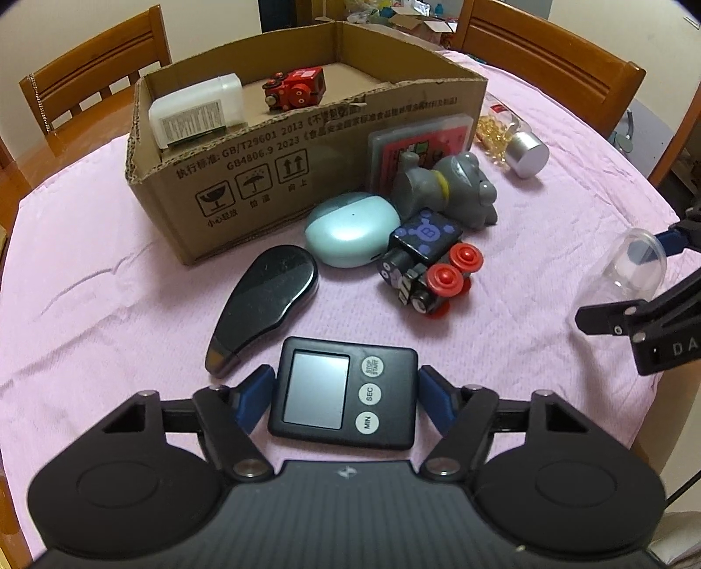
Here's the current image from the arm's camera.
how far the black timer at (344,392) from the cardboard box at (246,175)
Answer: 12.4 cm.
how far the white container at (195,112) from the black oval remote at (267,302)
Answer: 17.8 cm.
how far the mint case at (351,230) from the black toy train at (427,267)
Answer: 4.8 cm.
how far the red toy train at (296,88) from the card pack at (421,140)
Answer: 12.8 cm.
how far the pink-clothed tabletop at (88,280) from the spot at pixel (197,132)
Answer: 14.8 cm.
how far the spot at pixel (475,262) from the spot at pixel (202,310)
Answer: 15.4 cm.
